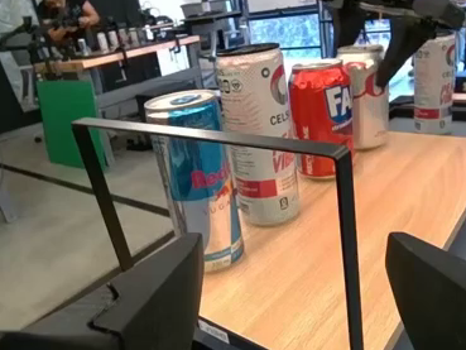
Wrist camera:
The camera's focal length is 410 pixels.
Q: Side of the red can @ 321,100 with respect to the end effector: left or right?
A: right
Q: fingertips to the red can @ 321,100, forward component along the tool axis only? Measure in centimetres. Leave out the unit.
A: 32.5
